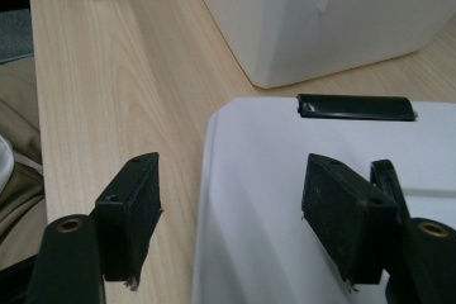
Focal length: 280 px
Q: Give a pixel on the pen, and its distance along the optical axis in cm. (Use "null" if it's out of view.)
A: null
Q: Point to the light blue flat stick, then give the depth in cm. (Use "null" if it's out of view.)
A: null
Q: longest dimension the black latch
(Unit: cm) Digits only. (Use "null" if it's out of view.)
A: 6.8
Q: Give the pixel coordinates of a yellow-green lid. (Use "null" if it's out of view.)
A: null
Q: Locate the white lid with one point. (Use "null" if it's out of view.)
A: x=253, y=241
